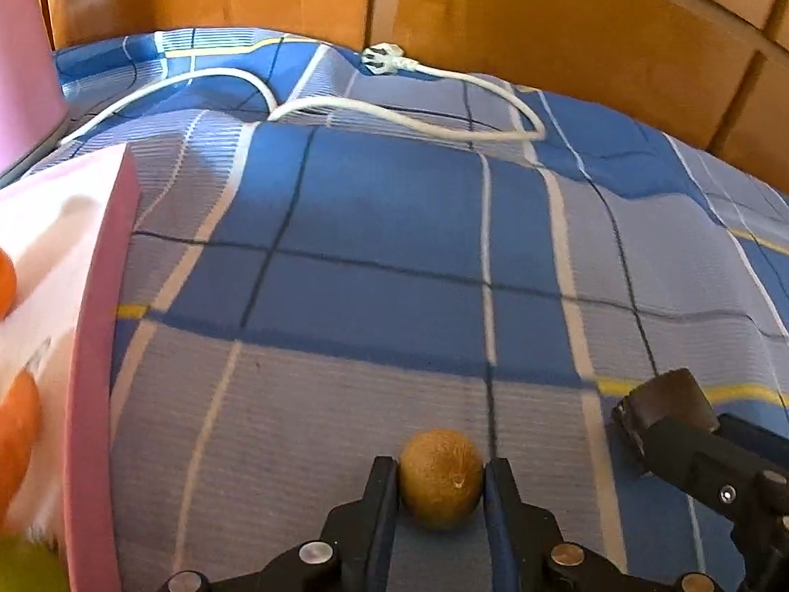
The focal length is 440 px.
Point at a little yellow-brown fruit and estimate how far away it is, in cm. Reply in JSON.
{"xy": [440, 464], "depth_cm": 11.2}
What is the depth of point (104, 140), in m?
0.194
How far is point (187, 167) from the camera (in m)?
0.197
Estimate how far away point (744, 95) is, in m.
0.323
